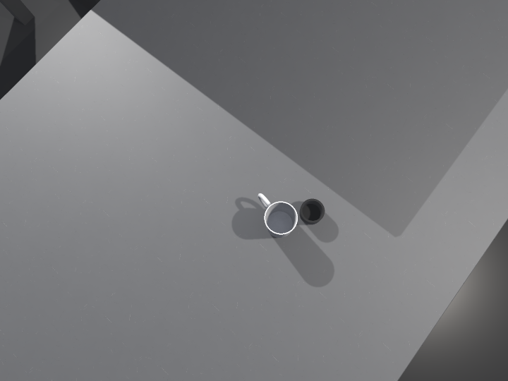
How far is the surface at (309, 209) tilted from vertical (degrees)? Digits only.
90
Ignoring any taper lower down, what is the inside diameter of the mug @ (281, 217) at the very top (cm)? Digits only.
6.7
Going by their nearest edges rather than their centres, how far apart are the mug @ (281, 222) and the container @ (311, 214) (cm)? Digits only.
1.6
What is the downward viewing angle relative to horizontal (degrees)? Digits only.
77
